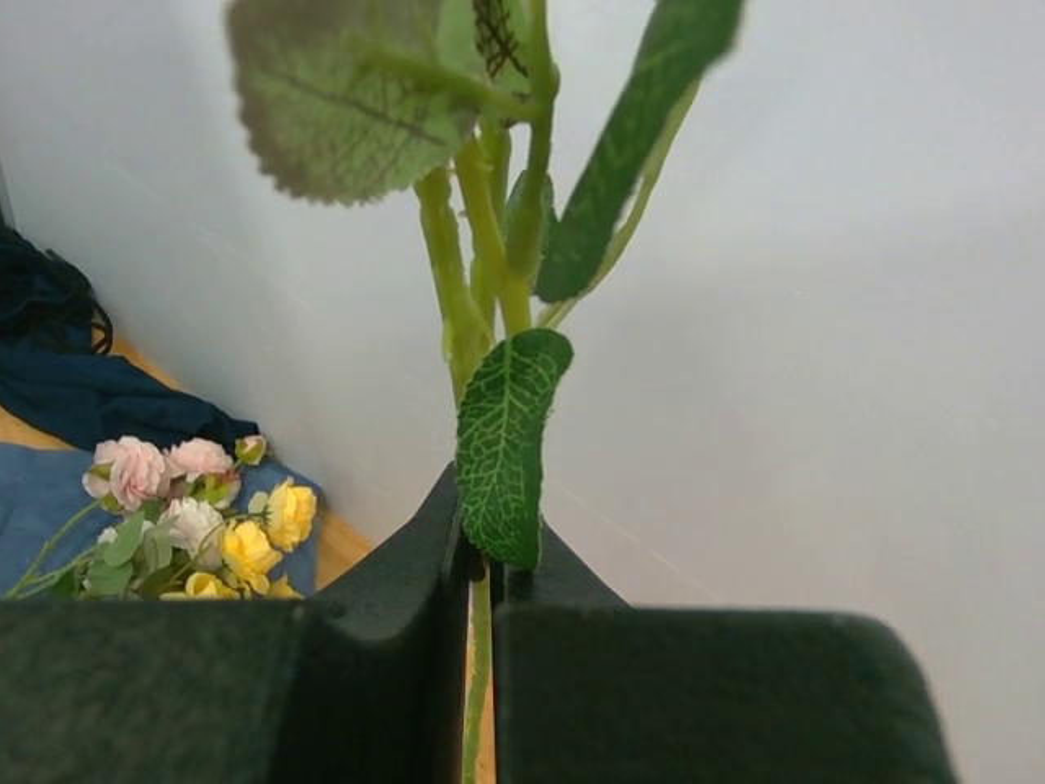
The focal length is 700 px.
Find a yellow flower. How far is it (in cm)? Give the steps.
Position in the image: (250, 556)
Opposite edges: (228, 525), (269, 581)
Apparent size = √((269 - 228)² + (581 - 525)²) = 69 px
Actual size ≈ 5.7 cm
Distance from the camera = focal length × actual size / apparent size = 700 × 5.7 / 69 = 57.8 cm
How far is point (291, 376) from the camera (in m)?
0.64
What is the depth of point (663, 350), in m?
0.41
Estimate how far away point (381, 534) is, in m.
0.69
